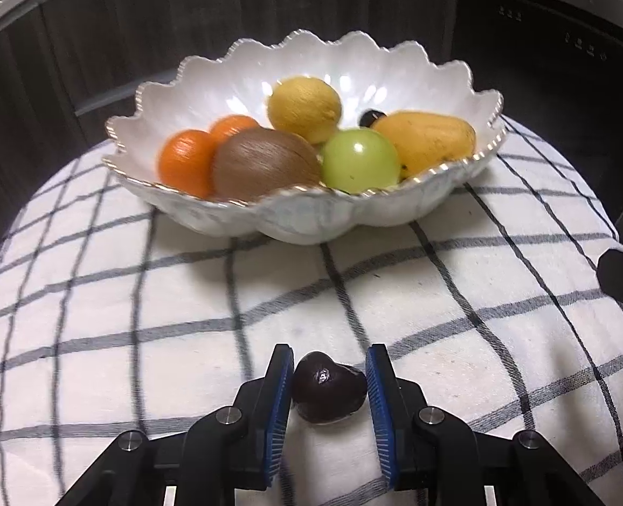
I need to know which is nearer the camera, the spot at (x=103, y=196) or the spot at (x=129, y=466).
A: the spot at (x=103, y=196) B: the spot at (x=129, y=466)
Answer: B: the spot at (x=129, y=466)
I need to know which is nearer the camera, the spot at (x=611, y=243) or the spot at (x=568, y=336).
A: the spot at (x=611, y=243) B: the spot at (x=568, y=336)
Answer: B: the spot at (x=568, y=336)
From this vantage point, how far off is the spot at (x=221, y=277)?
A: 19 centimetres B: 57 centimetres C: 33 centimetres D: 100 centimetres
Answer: A: 19 centimetres
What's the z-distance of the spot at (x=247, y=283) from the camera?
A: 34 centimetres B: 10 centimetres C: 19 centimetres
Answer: C: 19 centimetres
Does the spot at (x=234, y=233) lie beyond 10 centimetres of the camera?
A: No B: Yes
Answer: B: Yes
